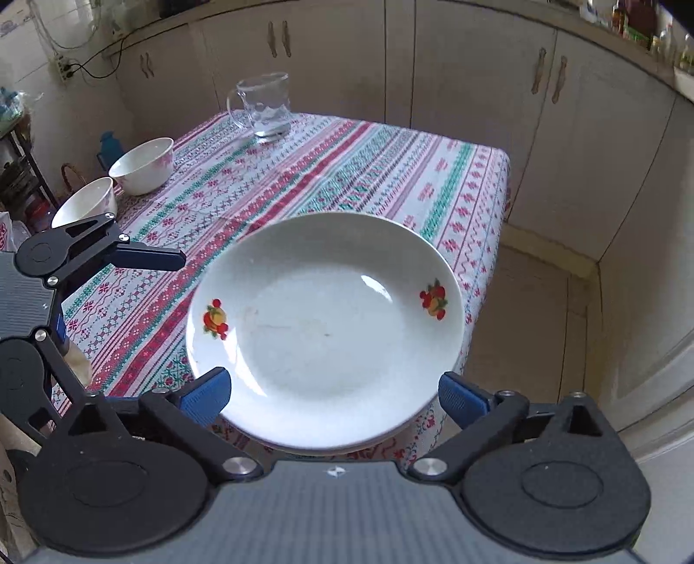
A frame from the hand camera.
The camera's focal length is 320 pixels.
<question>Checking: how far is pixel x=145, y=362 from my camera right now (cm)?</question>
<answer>23.6</answer>
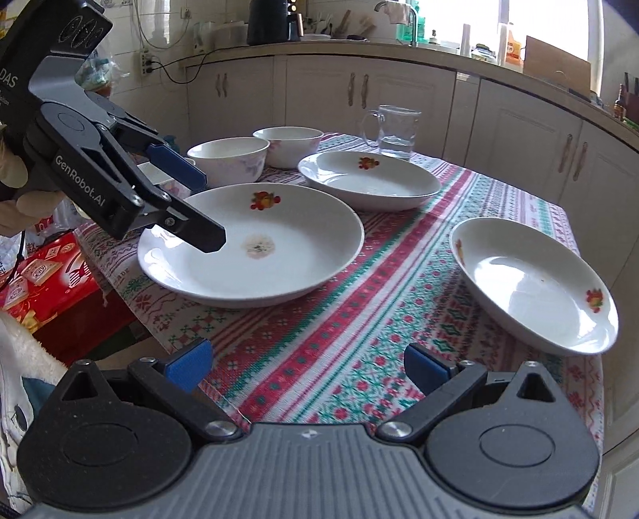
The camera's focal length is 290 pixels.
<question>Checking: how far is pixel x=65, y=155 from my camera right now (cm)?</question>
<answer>8.9</answer>
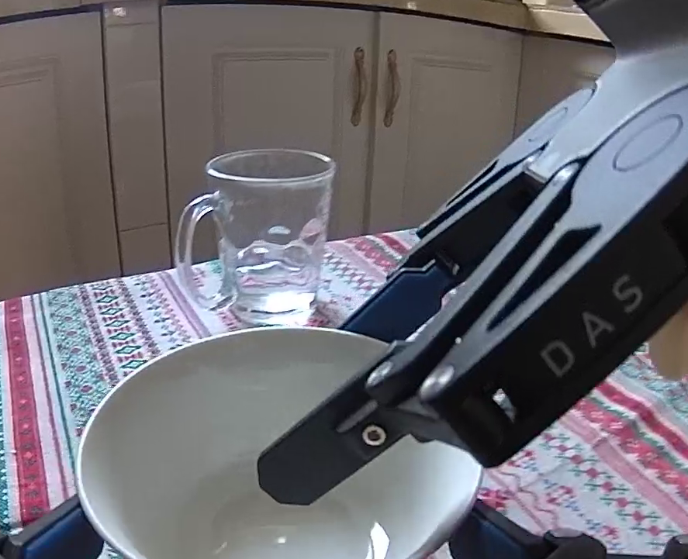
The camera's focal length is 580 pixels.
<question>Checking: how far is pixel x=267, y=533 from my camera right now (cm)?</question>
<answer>16.8</answer>
